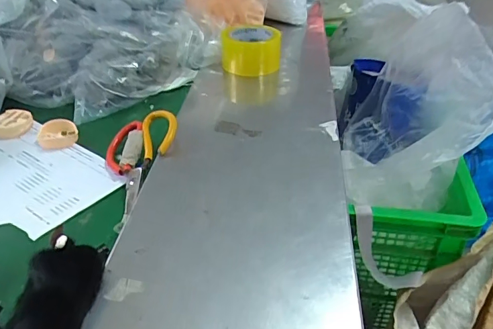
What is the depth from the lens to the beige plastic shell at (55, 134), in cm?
63.0
